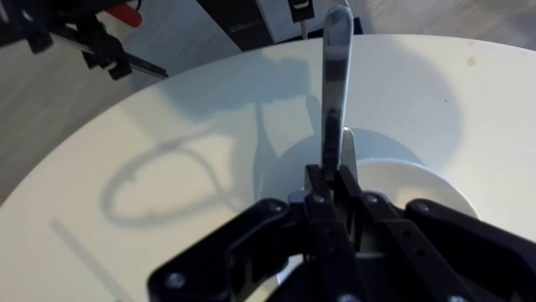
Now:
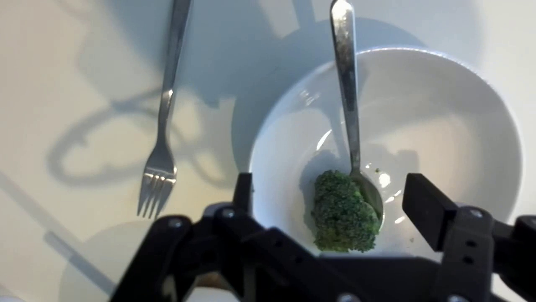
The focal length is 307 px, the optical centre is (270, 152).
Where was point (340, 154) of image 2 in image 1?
hidden
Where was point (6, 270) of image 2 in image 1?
out of view
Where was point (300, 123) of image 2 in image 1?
hidden
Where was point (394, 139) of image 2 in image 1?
hidden
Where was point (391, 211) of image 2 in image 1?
hidden
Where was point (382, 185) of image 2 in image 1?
hidden
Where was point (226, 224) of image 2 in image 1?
on the gripper
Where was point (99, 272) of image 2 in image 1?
out of view
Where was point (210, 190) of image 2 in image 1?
hidden
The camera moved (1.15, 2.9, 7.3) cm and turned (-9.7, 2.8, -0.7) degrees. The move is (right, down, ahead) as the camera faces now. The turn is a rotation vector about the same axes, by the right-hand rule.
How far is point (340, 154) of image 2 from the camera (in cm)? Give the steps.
Same point in image 1: hidden, so can't triangulate
Estimated depth ≈ 25.8 cm
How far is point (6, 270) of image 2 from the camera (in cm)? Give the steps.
Same point in image 1: out of view, so can't triangulate
Estimated depth ≈ 31.0 cm
